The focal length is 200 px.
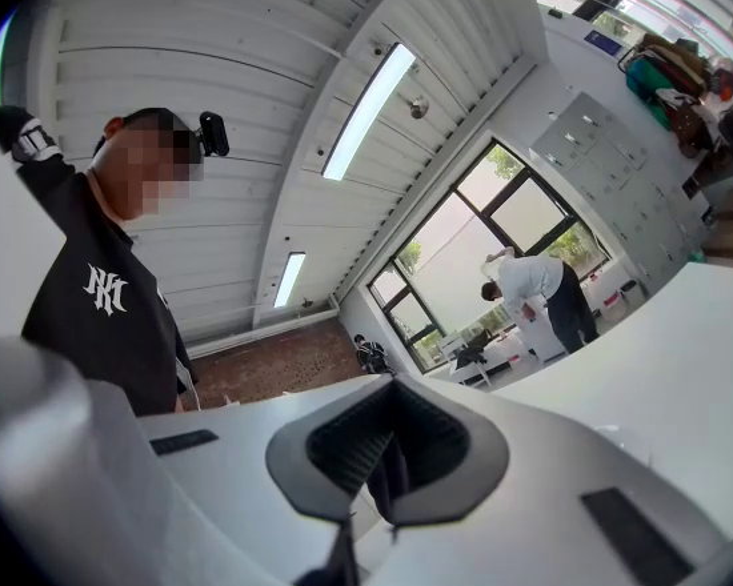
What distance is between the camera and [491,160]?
7.547 ft

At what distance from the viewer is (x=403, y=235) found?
137.51 inches

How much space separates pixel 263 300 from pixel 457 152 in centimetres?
402.0

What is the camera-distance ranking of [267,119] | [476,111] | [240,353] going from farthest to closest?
1. [240,353]
2. [476,111]
3. [267,119]

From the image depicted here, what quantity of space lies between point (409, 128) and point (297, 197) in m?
1.60

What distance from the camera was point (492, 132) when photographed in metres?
1.95

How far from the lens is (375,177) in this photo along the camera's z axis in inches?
96.57

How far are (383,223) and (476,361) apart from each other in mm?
2713

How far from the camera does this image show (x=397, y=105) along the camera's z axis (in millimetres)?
1617

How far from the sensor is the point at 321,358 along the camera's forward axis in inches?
168.99

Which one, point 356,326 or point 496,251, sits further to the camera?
point 356,326

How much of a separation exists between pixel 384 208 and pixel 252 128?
7.393 feet

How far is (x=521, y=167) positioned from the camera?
2021 millimetres

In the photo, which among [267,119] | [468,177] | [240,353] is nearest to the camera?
[267,119]

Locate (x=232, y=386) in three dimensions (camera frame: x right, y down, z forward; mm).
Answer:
(-2400, 1681, 3148)

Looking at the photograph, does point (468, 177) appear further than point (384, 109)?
Yes

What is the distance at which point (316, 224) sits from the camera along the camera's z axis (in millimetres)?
2709

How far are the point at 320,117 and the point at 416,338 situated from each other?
3.84 meters

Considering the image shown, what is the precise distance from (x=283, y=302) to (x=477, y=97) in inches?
168.13

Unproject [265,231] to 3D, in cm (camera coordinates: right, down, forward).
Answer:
(-118.4, -70.1, 217.9)

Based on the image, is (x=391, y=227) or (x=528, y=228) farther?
(x=391, y=227)

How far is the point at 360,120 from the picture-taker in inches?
50.85

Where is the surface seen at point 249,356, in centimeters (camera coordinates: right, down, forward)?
(-226.0, 123.3, 361.1)
